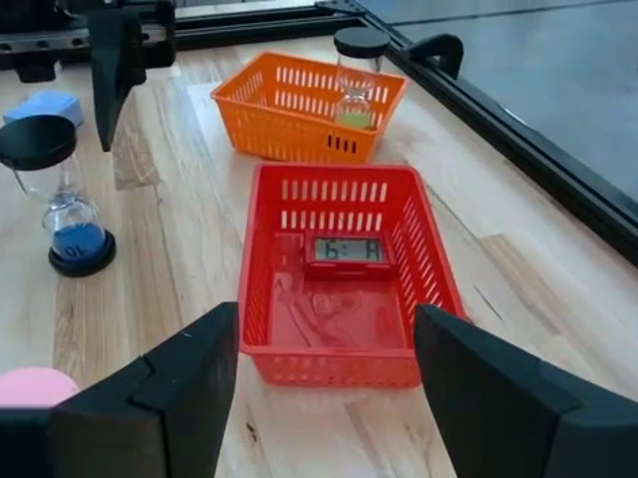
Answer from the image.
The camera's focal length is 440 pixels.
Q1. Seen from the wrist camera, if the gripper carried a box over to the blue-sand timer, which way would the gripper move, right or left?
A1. Left.

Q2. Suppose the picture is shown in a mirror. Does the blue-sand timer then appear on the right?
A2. Yes.

